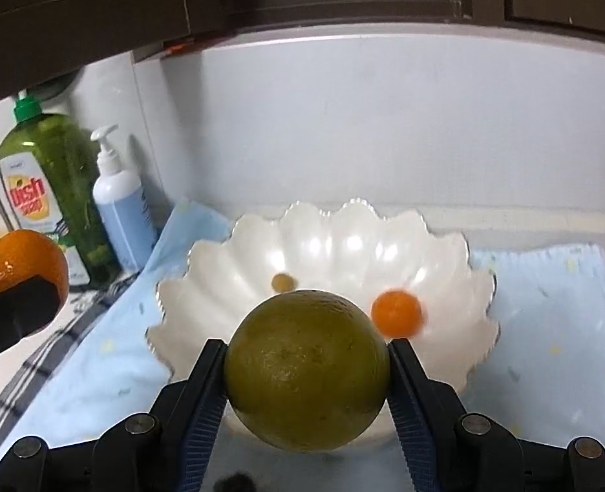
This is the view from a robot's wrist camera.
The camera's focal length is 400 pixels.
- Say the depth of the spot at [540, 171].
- I'd estimate 14.9 in.
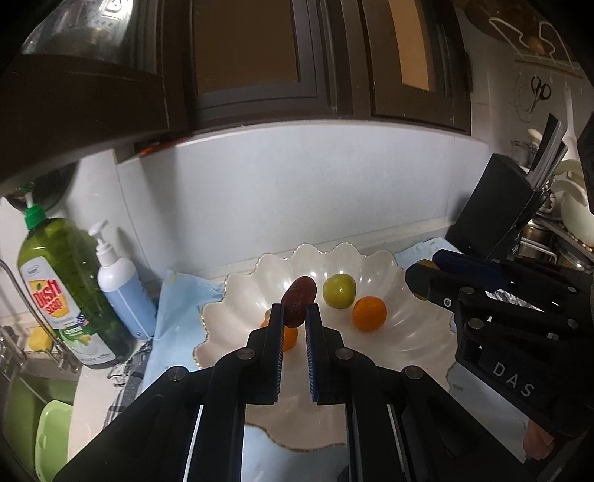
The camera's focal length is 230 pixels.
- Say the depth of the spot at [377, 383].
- I'd estimate 2.4 in.
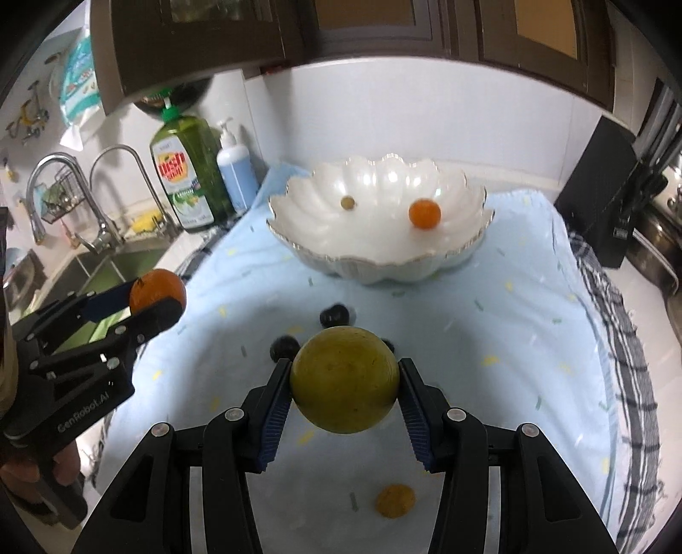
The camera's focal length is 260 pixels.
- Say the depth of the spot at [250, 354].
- I'd estimate 9.9 in.
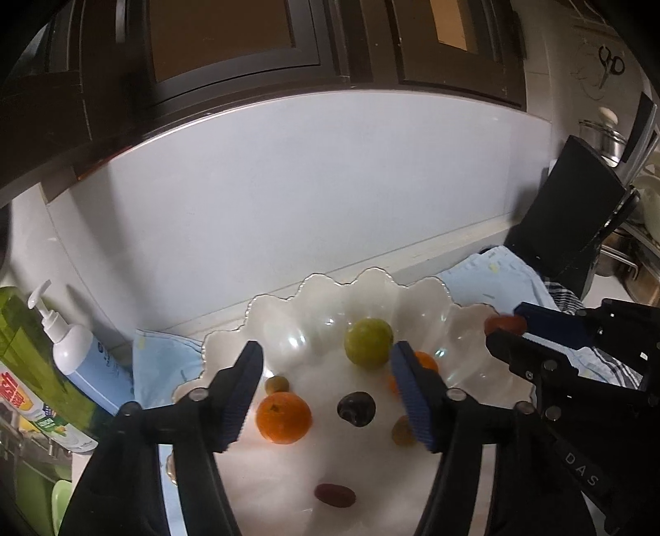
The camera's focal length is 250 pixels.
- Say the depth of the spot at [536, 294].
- I'd estimate 10.2 in.
